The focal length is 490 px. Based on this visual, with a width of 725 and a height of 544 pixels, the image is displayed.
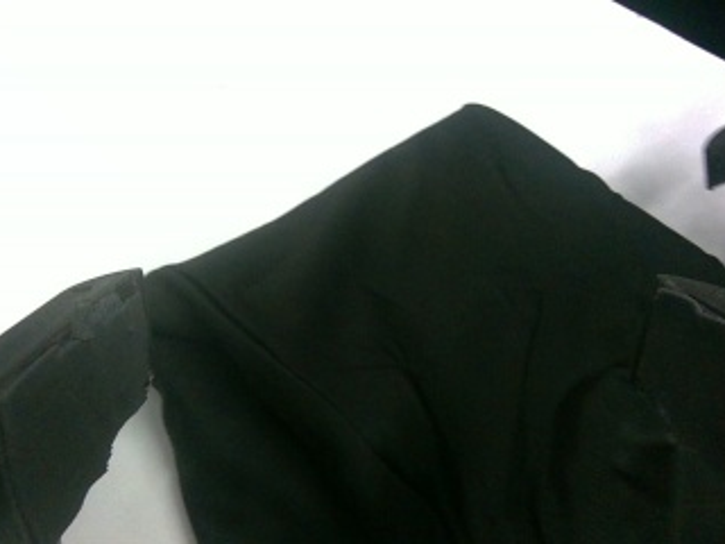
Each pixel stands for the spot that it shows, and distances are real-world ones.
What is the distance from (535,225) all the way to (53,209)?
184 millimetres

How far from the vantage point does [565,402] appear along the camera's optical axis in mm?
155

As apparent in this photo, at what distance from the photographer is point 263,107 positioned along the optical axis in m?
0.228

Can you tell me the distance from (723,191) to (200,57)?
0.279 meters

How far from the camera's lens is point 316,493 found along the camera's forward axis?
0.418 ft

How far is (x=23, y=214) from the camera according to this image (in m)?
0.171

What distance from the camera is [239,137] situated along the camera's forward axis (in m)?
0.213

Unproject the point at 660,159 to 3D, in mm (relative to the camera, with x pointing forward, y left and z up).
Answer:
(269, -161, 61)

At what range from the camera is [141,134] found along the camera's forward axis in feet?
0.666

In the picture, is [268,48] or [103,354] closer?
[103,354]

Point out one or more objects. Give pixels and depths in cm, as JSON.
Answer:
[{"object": "black cloth", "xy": [433, 295], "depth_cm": 16.9}]

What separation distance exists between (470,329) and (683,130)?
22.0cm

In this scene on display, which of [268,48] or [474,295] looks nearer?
[474,295]

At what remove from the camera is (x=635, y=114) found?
0.288 meters

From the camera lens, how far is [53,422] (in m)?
0.062

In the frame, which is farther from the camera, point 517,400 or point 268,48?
point 268,48

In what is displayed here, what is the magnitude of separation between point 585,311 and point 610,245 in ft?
0.113

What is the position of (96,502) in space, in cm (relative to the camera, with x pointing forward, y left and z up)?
(12.8, 7.1, -6.1)
